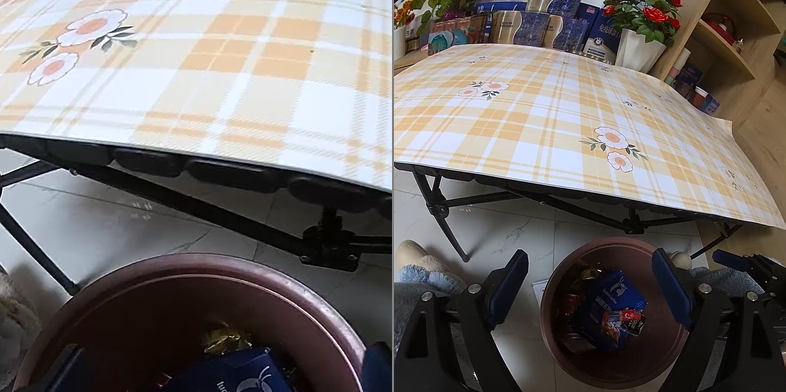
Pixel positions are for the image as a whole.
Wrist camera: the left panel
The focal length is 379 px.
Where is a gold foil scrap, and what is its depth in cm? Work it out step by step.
Location: (223, 336)
Opposite edges: (202, 344), (248, 334)
Size in the image = √((248 − 202)² + (344 − 334)²) = 47 px
True size ≈ 4.5 cm
Depth = focal length × true size ÷ size in the image = 379 × 4.5 ÷ 47 = 36.3 cm
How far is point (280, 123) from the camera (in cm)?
11.2
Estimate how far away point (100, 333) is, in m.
0.289
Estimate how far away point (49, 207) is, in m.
0.760
